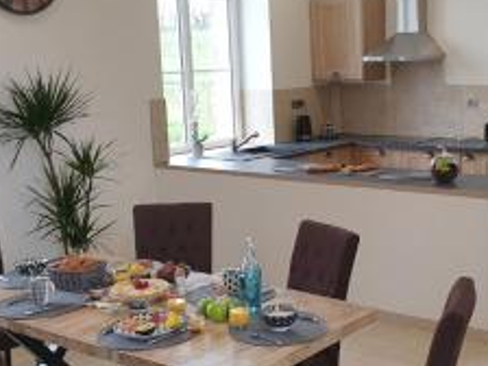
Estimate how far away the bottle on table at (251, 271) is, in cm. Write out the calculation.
Edge pixels: (251, 238), (251, 313)
Physical size ≈ 29.3 cm
Apparent size = 313 − 238 = 75 px
Focal length ≈ 810 px
Depth = focal length × physical size / apparent size = 810 × 29.3 / 75 = 316.4 cm
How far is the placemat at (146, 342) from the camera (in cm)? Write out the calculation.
Edge pixels: (97, 339), (190, 338)
Physical size ≈ 32.5 cm
Apparent size = √((190 − 97)² + (339 − 338)²) = 93 px
Depth = focal length × physical size / apparent size = 810 × 32.5 / 93 = 283.1 cm
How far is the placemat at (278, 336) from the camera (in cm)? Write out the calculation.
Edge pixels: (230, 333), (327, 327)
Physical size ≈ 34.5 cm
Apparent size = √((327 − 230)² + (333 − 327)²) = 97 px
Depth = focal length × physical size / apparent size = 810 × 34.5 / 97 = 288.1 cm
